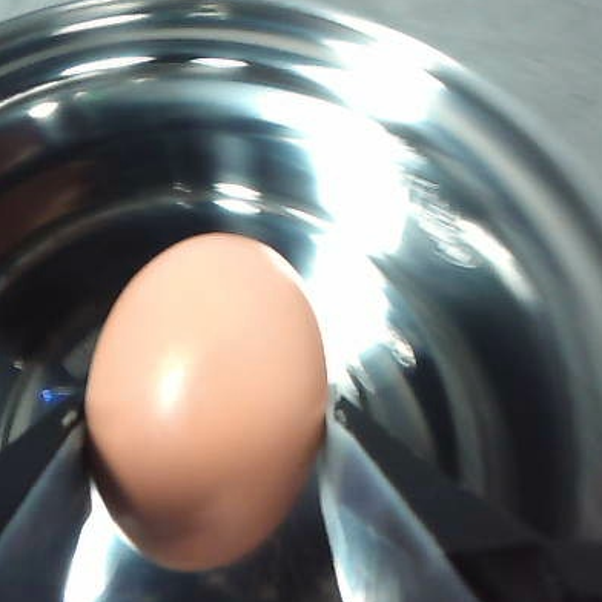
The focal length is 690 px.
Taking its longest dimension, the egg at (205, 400) measures about 0.056 m.
A gripper closing on the egg at (205, 400) needs an opening of about 0.040 m.
The distance between the camera and the egg at (205, 400) comes out to 0.102 m.
